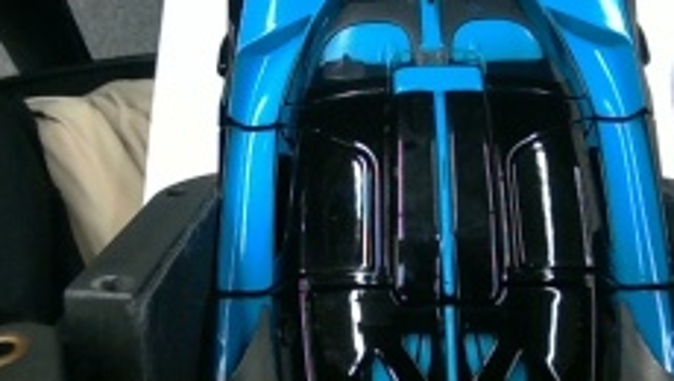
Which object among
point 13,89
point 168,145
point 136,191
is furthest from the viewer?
point 13,89

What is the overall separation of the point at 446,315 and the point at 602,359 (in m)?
0.02

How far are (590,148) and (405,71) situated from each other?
2.4 centimetres

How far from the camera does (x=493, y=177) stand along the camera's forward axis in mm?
73

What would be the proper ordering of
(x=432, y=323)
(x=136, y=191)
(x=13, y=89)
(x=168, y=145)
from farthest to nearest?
1. (x=13, y=89)
2. (x=136, y=191)
3. (x=168, y=145)
4. (x=432, y=323)

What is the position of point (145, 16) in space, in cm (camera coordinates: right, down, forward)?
(-33.7, -30.9, 113.5)

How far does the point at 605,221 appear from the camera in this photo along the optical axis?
2.87 inches

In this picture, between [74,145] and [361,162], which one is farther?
[74,145]

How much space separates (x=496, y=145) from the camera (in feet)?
0.24

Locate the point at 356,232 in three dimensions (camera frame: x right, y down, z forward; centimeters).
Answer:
(0.2, 0.5, 7.2)

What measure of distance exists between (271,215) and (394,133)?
0.058ft

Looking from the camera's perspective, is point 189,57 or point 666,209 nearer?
point 666,209

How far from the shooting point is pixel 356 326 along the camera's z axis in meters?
0.07

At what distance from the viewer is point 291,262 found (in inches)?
2.91

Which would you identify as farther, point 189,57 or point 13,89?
point 13,89

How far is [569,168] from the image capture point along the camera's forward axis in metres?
0.07

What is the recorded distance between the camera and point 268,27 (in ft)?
0.28

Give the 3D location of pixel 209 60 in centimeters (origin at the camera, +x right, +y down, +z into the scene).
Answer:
(-5.3, -5.5, 26.9)

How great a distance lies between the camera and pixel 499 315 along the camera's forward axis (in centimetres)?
6.8

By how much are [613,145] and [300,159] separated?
3.9cm

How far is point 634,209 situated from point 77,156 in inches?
13.61

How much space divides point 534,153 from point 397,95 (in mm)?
18

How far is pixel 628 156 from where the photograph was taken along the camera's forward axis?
0.248 feet
